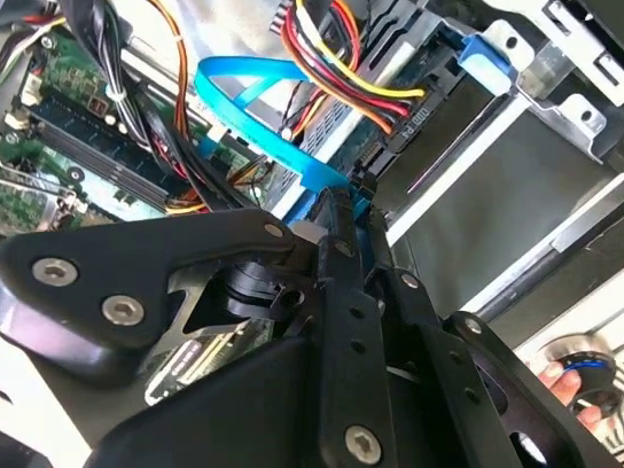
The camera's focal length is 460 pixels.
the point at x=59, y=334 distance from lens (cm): 6
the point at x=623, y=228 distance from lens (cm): 15
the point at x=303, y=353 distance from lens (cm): 8
